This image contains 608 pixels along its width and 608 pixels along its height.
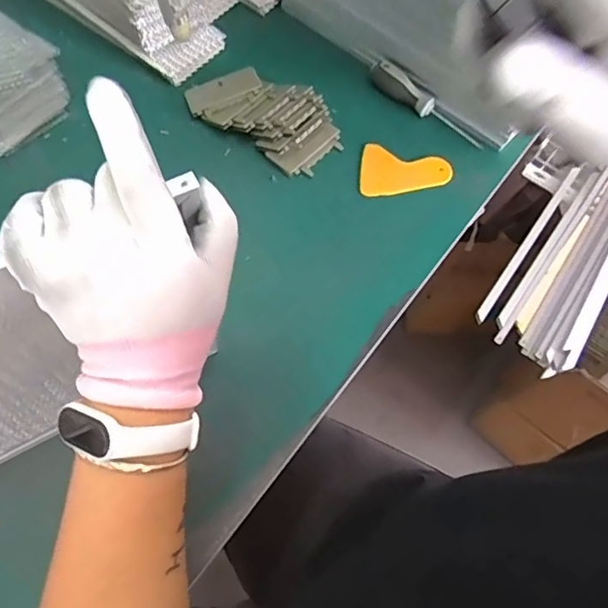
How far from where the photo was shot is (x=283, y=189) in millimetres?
629

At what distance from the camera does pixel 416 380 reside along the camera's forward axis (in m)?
1.274

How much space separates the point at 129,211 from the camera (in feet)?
0.838

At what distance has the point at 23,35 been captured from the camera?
571mm

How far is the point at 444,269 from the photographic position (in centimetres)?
118.7

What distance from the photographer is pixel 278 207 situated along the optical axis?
641mm

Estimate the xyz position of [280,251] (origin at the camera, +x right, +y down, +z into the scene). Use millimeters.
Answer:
(-28, -62, 662)

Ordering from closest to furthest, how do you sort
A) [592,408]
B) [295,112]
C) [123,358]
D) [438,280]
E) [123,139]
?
[123,139] → [123,358] → [295,112] → [592,408] → [438,280]

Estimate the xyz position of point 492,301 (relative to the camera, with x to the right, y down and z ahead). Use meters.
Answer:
(0.250, -0.003, 0.754)

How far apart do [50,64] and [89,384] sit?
17.42 inches

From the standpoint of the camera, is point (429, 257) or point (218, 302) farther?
point (429, 257)

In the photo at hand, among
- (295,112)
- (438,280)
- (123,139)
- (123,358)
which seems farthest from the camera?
(438,280)

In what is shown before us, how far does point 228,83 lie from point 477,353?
2.688 feet

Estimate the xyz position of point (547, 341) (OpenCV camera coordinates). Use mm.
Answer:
(318, 49, 744)

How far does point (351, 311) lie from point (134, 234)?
0.435 metres

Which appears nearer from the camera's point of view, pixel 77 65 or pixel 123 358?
pixel 123 358

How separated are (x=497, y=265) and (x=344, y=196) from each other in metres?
0.590

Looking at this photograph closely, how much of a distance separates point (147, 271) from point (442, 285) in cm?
100.5

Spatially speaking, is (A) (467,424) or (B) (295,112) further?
(A) (467,424)

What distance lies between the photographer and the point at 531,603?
0.247 metres

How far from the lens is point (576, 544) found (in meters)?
0.257

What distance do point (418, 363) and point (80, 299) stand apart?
108.0 cm

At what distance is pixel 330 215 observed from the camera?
634mm
